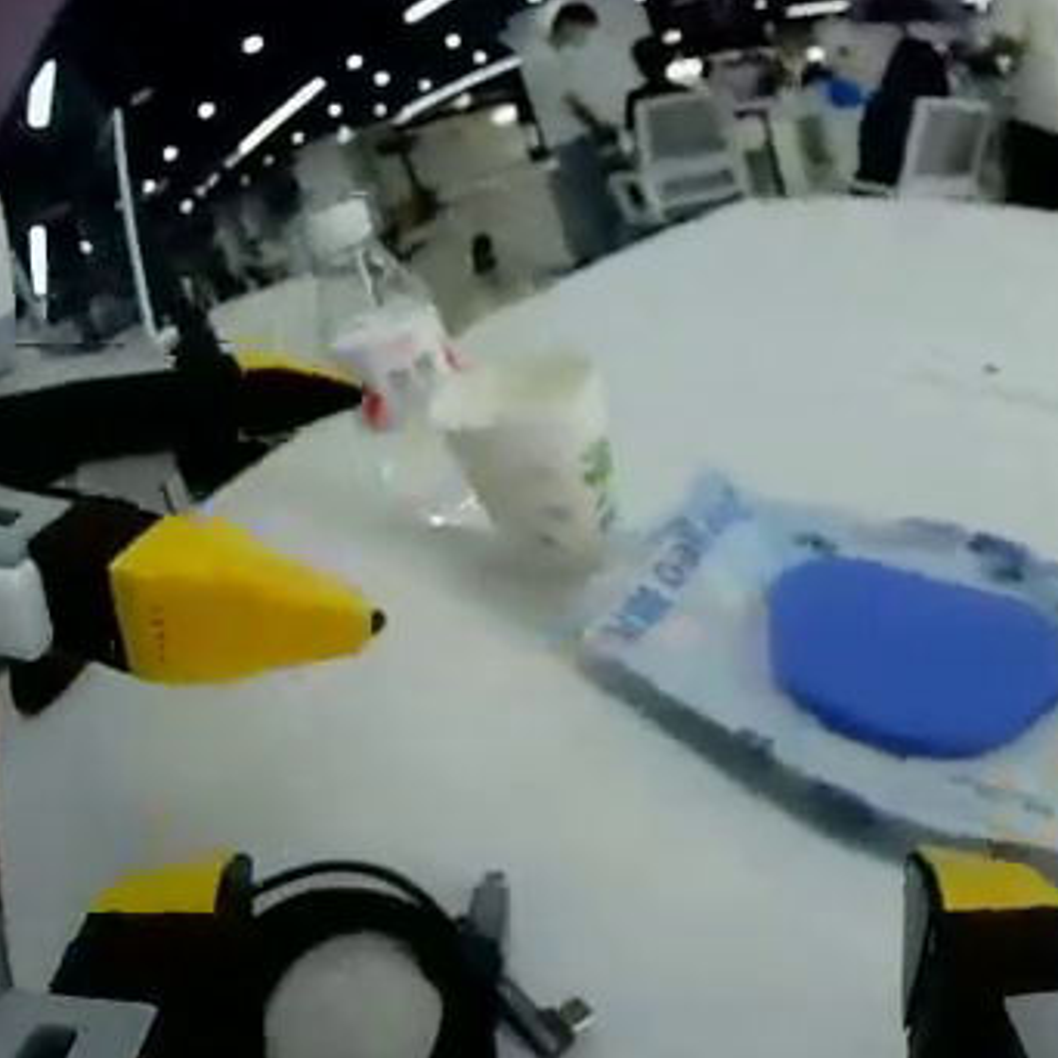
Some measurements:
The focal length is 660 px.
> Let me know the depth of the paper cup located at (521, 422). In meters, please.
around 0.232 m
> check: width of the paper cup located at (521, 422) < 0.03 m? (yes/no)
no
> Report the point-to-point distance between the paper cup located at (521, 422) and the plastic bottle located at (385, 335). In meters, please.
around 0.102 m
